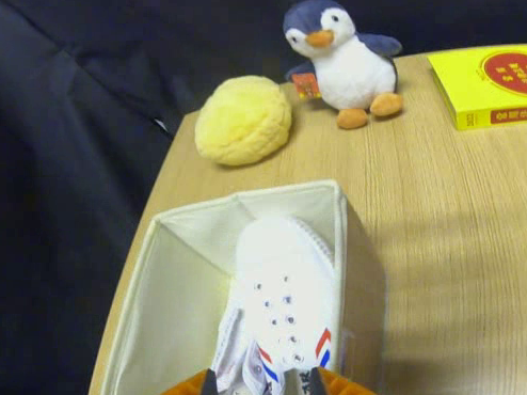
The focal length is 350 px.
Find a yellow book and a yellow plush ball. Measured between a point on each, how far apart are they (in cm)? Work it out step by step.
Yellow book: pixel (517, 82), depth ≈ 34.3 cm
Yellow plush ball: pixel (242, 127), depth ≈ 49.0 cm
Offset in the image plane ≈ 39.2 cm
Depth offset = 49.0 - 34.3 = 14.7 cm
Straight-line distance = sqrt(offset in the image plane^2 + depth offset^2) = sqrt(39.2^2 + 14.7^2) = 41.9 cm
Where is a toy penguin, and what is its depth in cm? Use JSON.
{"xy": [352, 68], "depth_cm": 42.9}
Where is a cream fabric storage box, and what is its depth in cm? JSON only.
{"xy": [186, 255], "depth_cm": 35.4}
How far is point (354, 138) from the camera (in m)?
0.485
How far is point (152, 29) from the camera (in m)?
0.699
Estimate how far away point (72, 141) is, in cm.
86.1
